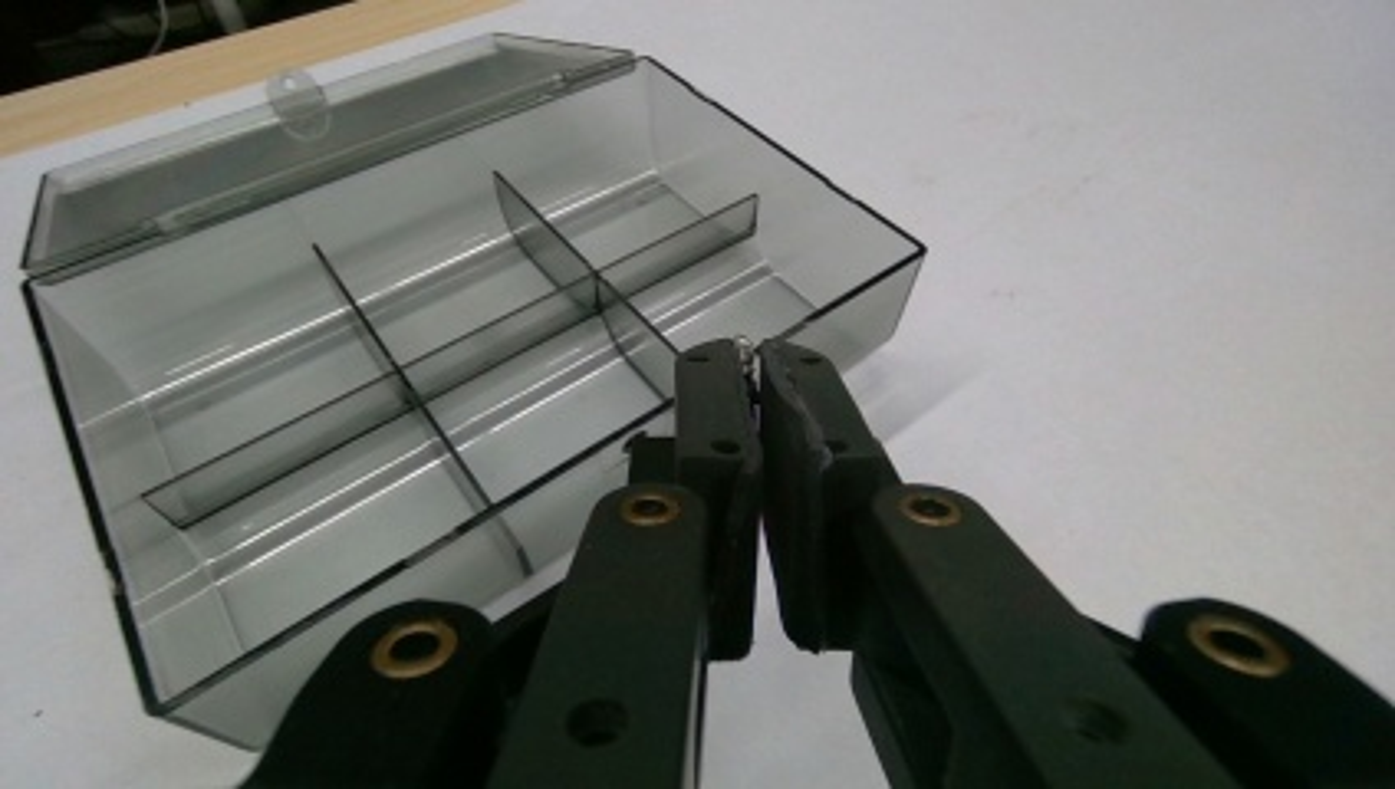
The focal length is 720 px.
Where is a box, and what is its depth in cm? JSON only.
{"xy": [376, 287], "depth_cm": 22.5}
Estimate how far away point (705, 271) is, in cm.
22.9
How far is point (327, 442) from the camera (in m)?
0.18
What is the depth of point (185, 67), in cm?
34.9
